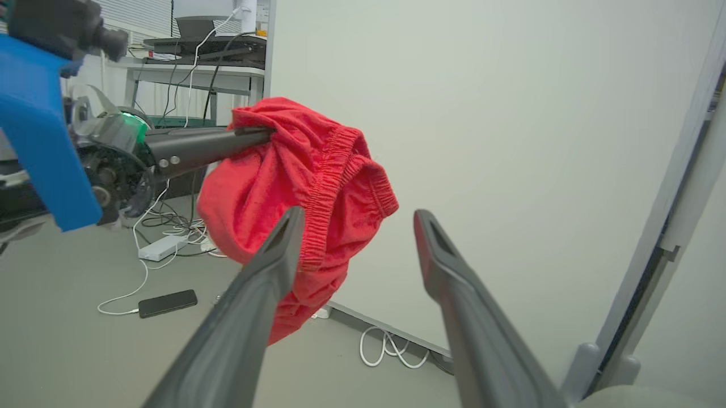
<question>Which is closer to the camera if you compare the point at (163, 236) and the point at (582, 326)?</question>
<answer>the point at (582, 326)</answer>
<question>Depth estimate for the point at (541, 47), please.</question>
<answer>21.2 inches</answer>
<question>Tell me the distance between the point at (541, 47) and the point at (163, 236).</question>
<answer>61.8 inches</answer>
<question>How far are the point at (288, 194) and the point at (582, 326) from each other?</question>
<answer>29.3 inches</answer>
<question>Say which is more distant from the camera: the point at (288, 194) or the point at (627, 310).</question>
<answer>the point at (627, 310)</answer>
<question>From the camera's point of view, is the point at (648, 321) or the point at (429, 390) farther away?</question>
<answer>the point at (429, 390)</answer>
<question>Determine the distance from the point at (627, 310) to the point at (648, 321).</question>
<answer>1.6 inches</answer>
